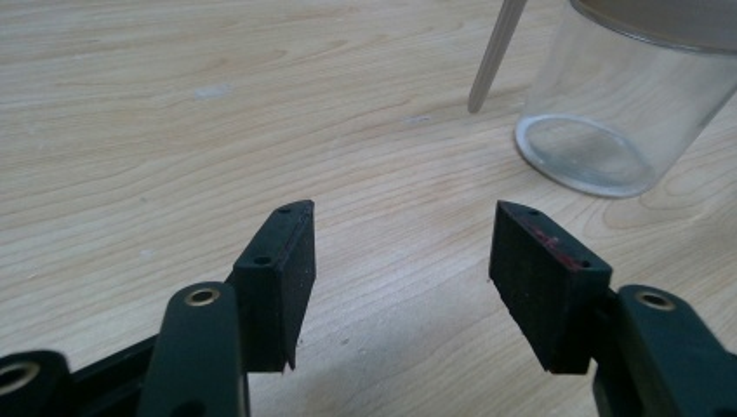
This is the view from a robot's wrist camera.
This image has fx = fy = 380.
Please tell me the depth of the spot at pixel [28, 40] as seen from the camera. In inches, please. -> About 10.0 in
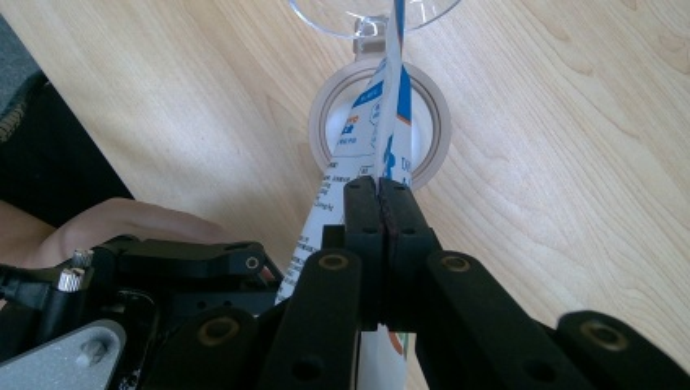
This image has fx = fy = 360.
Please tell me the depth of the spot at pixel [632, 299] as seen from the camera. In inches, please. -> About 11.3 in
